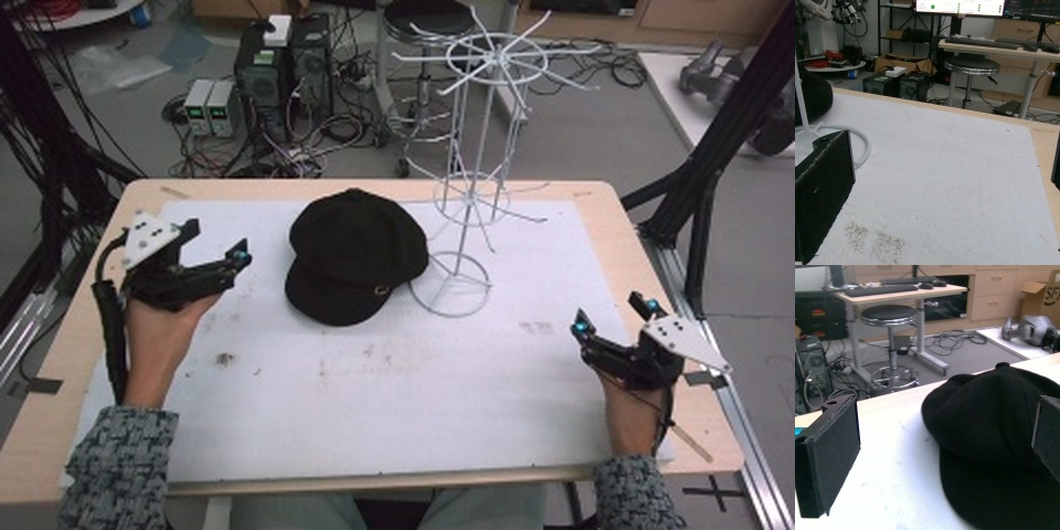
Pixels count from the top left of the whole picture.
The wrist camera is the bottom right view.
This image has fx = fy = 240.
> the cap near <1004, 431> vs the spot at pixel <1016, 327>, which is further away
I think the spot at pixel <1016, 327>.
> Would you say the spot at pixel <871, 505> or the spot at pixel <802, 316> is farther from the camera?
the spot at pixel <802, 316>
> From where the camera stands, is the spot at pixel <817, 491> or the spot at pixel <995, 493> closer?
The spot at pixel <817, 491>, it seems.
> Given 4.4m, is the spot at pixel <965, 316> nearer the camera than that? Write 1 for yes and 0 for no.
1
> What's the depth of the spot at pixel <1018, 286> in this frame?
About 2.92m from the camera.
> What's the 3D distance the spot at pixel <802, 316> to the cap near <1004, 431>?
I get 2.62m.
